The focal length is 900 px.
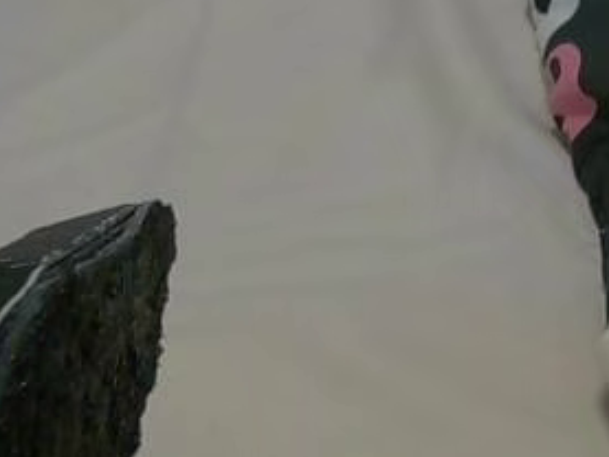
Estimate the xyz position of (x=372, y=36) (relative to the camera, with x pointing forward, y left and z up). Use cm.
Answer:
(39.8, -3.1, 8.7)

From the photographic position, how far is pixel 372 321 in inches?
11.24

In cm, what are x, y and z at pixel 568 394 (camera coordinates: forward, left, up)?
(24.2, -7.1, -4.5)

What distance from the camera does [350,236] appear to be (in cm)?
31.5

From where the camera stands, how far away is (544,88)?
323 mm

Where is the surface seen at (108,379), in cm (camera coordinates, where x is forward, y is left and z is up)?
(9.0, 1.9, -1.4)

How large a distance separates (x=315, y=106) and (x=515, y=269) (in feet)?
0.438

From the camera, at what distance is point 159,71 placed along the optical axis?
1.464 feet

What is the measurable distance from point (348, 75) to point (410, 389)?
16.4cm

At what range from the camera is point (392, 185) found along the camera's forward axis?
1.063 feet

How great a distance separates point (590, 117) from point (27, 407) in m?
0.235

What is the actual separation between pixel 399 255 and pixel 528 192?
48 millimetres

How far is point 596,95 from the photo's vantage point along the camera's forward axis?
0.863 ft

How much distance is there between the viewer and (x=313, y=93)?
1.258ft

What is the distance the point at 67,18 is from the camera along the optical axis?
0.528m

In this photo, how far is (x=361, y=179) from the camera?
33.2 cm
